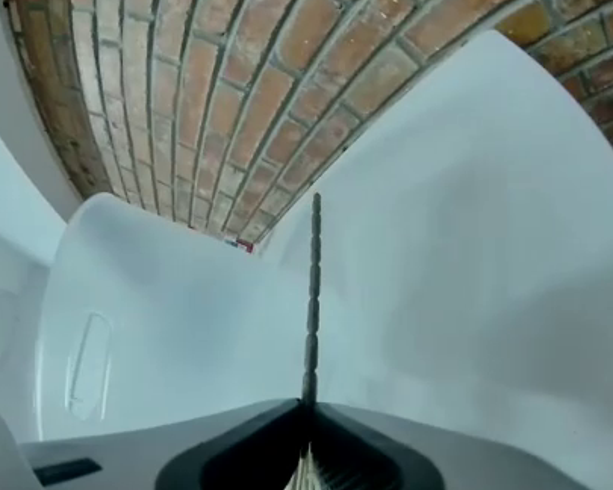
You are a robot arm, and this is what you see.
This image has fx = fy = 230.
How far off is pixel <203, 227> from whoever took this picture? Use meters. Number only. 0.755
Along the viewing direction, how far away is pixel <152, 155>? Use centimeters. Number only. 47.6
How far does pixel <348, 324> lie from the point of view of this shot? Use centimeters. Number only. 20.7
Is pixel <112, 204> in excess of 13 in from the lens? no
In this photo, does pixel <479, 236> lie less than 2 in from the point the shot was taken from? no
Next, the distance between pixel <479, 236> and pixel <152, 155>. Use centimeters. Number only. 62.1
